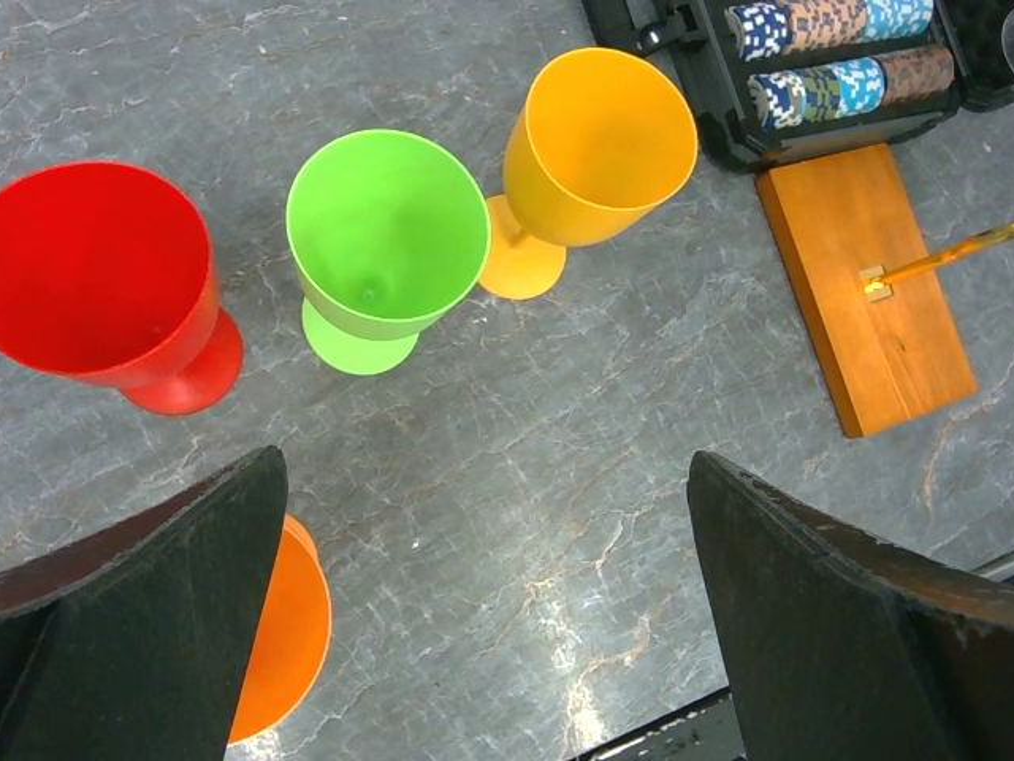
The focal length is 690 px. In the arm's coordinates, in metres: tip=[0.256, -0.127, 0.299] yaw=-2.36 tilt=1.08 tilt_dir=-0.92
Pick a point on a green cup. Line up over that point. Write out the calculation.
Green cup: pixel (387, 210)
Going straight down, the gripper lands at: (384, 496)
Offset right in the image ≈ -0.010 m
Offset up in the image ≈ 0.139 m
Image right, in the arm's axes = (cos(yaw), sin(yaw)) = (cos(-2.36), sin(-2.36)) = (-0.710, -0.704)
Image up, in the arm's axes = (-sin(yaw), cos(yaw)) = (0.704, -0.710)
Move = offset right × image right + offset up × image up = -0.010 × (-0.710, -0.704) + 0.139 × (0.704, -0.710) = (0.105, -0.092) m
Goal = tip + move = (0.256, -0.127) + (0.105, -0.092) = (0.361, -0.219) m
Distance to move = √(0.105² + (-0.092)²) = 0.140 m
Already lined up (within 0.02 m)? 0.140 ≥ 0.02, so no
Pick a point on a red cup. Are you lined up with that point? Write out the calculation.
Red cup: pixel (84, 254)
Going straight down, the gripper lands at: (384, 496)
Offset right in the image ≈ -0.143 m
Offset up in the image ≈ 0.103 m
Image right, in the arm's axes = (cos(yaw), sin(yaw)) = (cos(-2.36), sin(-2.36)) = (-0.710, -0.704)
Image up, in the arm's axes = (-sin(yaw), cos(yaw)) = (0.704, -0.710)
Move = offset right × image right + offset up × image up = -0.143 × (-0.710, -0.704) + 0.103 × (0.704, -0.710) = (0.174, 0.028) m
Goal = tip + move = (0.256, -0.127) + (0.174, 0.028) = (0.430, -0.099) m
Distance to move = √(0.174² + 0.028²) = 0.176 m
Lined up (within 0.02 m)? 0.176 ≥ 0.02, so no
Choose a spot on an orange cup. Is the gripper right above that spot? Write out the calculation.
Orange cup: pixel (602, 146)
Going straight down, the gripper lands at: (384, 496)
Offset right in the image ≈ 0.105 m
Offset up in the image ≈ 0.187 m
Image right, in the arm's axes = (cos(yaw), sin(yaw)) = (cos(-2.36), sin(-2.36)) = (-0.710, -0.704)
Image up, in the arm's axes = (-sin(yaw), cos(yaw)) = (0.704, -0.710)
Move = offset right × image right + offset up × image up = 0.105 × (-0.710, -0.704) + 0.187 × (0.704, -0.710) = (0.057, -0.207) m
Goal = tip + move = (0.256, -0.127) + (0.057, -0.207) = (0.313, -0.334) m
Distance to move = √(0.057² + (-0.207)²) = 0.215 m
Lined up (within 0.02 m)? 0.215 ≥ 0.02, so no
